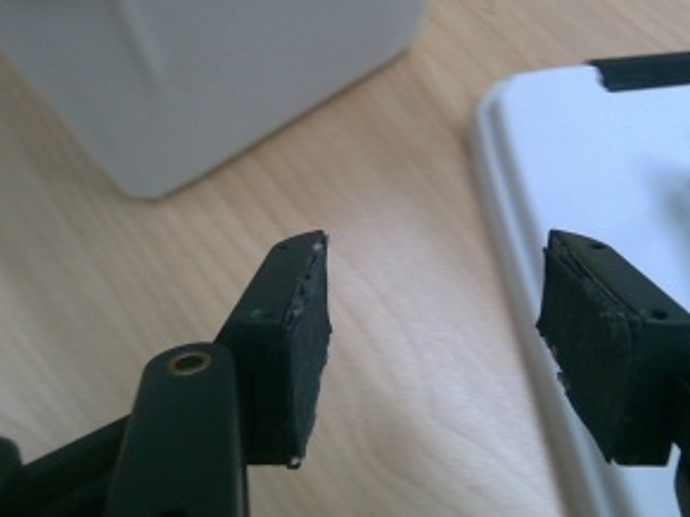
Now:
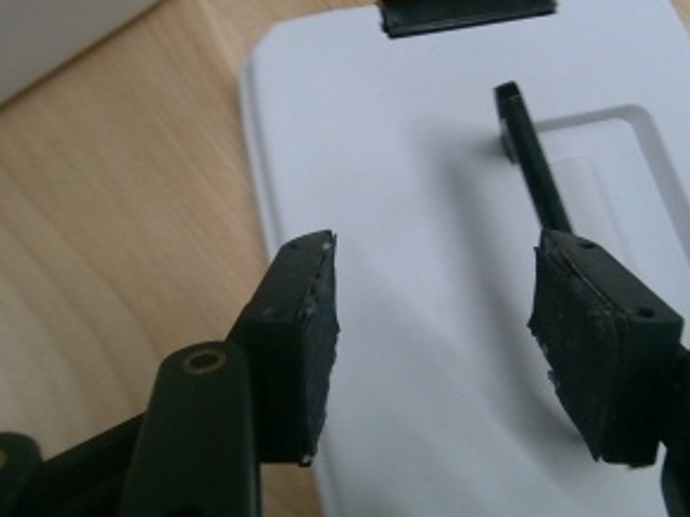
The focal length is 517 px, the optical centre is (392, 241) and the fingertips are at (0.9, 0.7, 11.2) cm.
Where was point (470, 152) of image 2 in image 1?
[689, 187]
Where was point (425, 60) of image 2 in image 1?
[642, 111]
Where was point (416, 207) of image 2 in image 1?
[650, 229]
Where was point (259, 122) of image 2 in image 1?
[506, 151]
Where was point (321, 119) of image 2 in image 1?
[561, 153]
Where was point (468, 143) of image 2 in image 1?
[686, 179]
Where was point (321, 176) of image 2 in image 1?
[567, 199]
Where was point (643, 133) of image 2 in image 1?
out of view
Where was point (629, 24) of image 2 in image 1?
out of view
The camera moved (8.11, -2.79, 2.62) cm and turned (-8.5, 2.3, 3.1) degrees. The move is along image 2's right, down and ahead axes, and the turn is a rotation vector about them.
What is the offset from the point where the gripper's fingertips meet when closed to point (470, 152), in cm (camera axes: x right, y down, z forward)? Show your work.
Match in image 1: (689, 187)
Lens distortion: small
With the camera's turn undone = (689, 187) rotated by (8.5, -2.3, -3.1) degrees = (665, 94)
Disparity in x = 665 - 470 = 195 px
Pixels from centre = 665 - 392 = 273 px
Depth = (focal length × move right - pixels from centre × move ahead) / disparity = (517 × 8.11 - 273 × 2.62) / 195 = (4192.87 - 715.26) / 195 = 3477.61 / 195 = 17.8 cm
Right of the camera = (x - centre x) × depth / focal length = (470 - 392) × 17.8 / 517 = 2.7 cm
Down from the camera = (y - centre y) × depth / focal length = (152 - 241) × 17.8 / 517 = -3.1 cm
From the fingertips = (right, down, depth) - fingertips = (2.7, -3.1, 17.8) - (0.9, 0.7, 11.2) = (1.8, -3.8, 6.6) cm
If I closed now, would that point be between the fingertips? no
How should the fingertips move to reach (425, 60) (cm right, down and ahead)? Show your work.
Match in image 1: (642, 111)
Lens distortion: small
With the camera's turn undone = (642, 111) rotated by (8.5, -2.3, -3.1) degrees = (619, 15)
Disparity in x = 619 - 425 = 194 px
Pixels from centre = 619 - 392 = 227 px
Depth = (focal length × move right - pixels from centre × move ahead) / disparity = (517 × 8.11 - 227 × 2.62) / 194 = (4192.87 - 594.74) / 194 = 3598.13 / 194 = 18.5 cm
Right of the camera = (x - centre x) × depth / focal length = (425 - 392) × 18.5 / 517 = 1.2 cm
Down from the camera = (y - centre y) × depth / focal length = (60 - 241) × 18.5 / 517 = -6.5 cm
From the fingertips = (right, down, depth) - fingertips = (1.2, -6.5, 18.5) - (0.9, 0.7, 11.2) = (0.3, -7.2, 7.3) cm
If I closed now, would that point be between the fingertips? no
